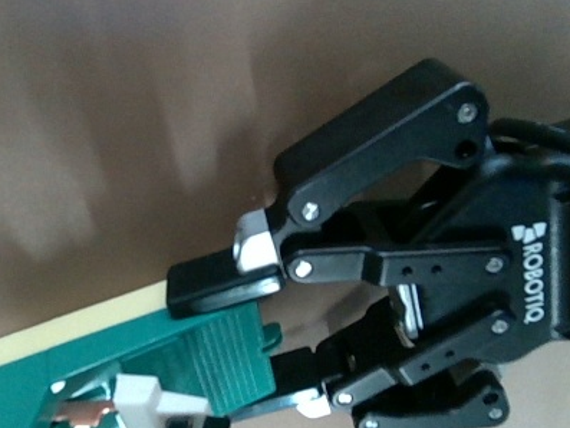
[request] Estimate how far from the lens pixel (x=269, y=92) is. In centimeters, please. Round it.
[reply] Approximately 18 centimeters.
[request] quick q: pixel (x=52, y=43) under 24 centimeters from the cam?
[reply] yes
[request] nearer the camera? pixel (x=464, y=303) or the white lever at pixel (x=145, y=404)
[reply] The nearer one is the white lever at pixel (x=145, y=404).
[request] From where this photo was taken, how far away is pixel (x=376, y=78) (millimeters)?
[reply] Somewhere near 189 millimeters.
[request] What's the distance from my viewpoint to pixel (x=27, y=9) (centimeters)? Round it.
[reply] Its depth is about 14 centimeters.
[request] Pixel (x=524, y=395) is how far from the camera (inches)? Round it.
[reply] I'd estimate 12 inches.
